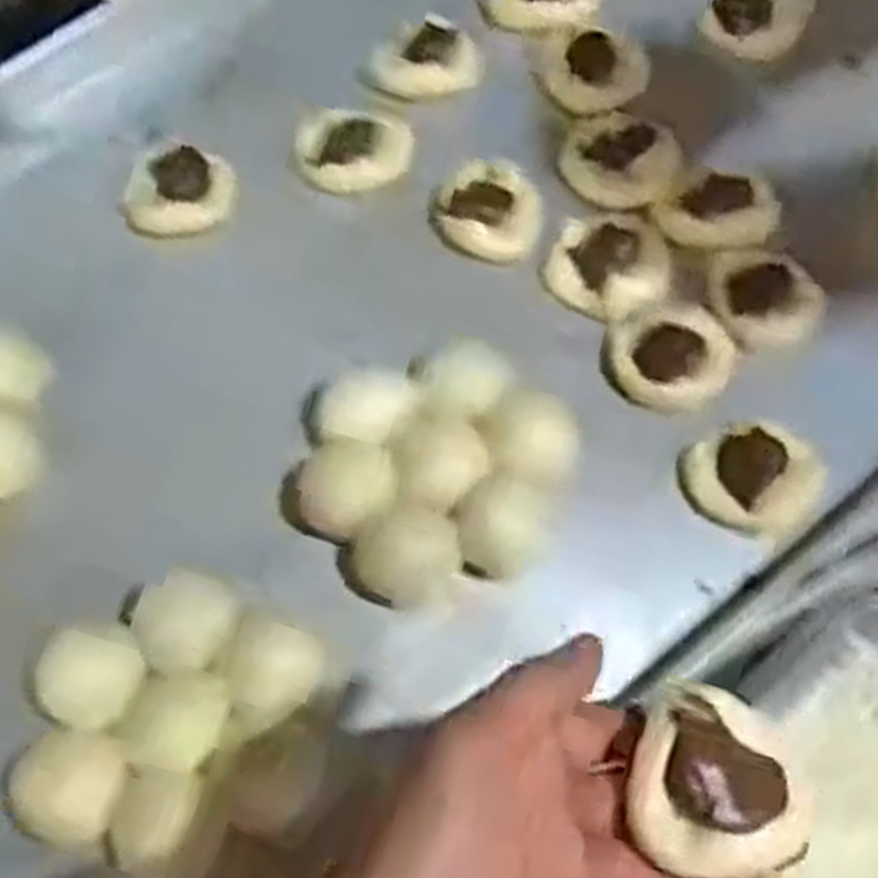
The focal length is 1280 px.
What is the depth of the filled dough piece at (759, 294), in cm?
58.9
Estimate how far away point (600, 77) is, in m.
0.65
